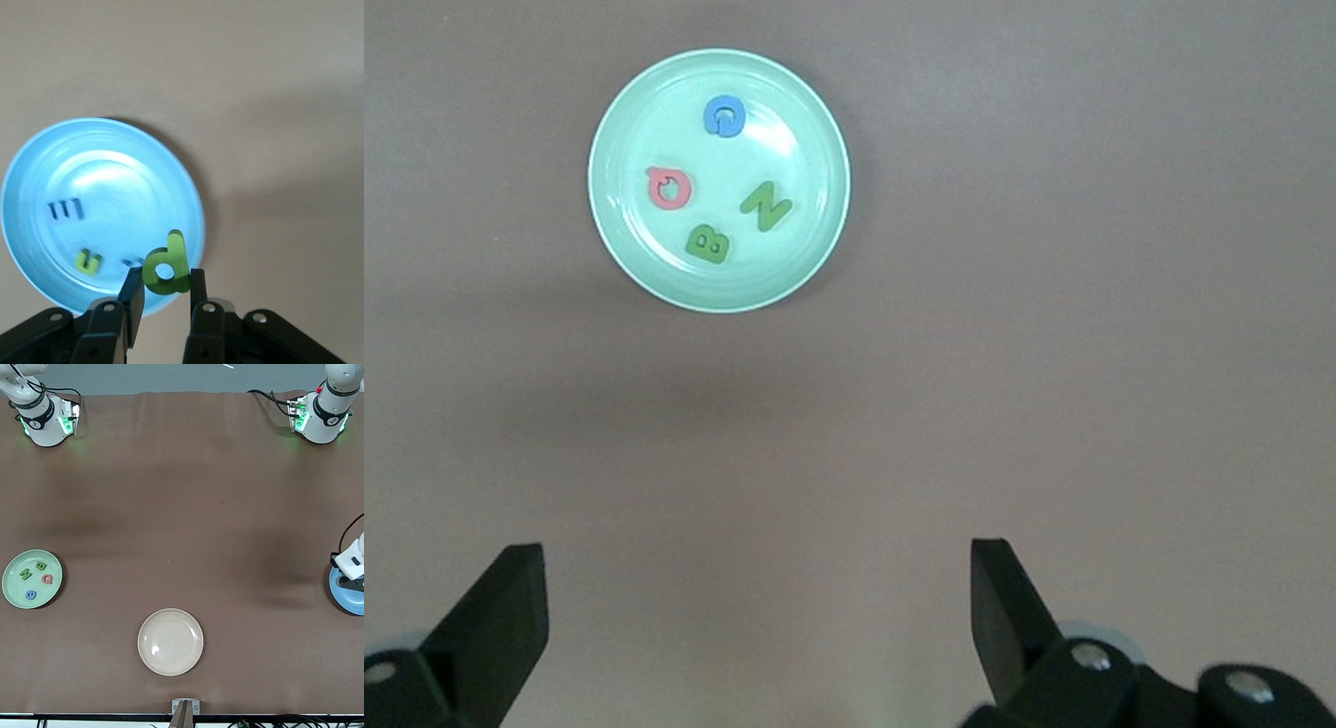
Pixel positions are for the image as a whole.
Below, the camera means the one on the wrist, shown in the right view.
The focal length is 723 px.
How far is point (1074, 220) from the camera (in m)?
0.57
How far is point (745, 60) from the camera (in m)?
0.54
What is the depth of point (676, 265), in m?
0.57
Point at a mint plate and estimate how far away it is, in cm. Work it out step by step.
Position in the image: (625, 224)
Edge pixels: (719, 49), (719, 313)
Apparent size = 313 - 49 = 264 px
Physical size: about 20.0 cm
Distance = focal length * physical size / apparent size = 723 * 20.0 / 264 = 54.8 cm
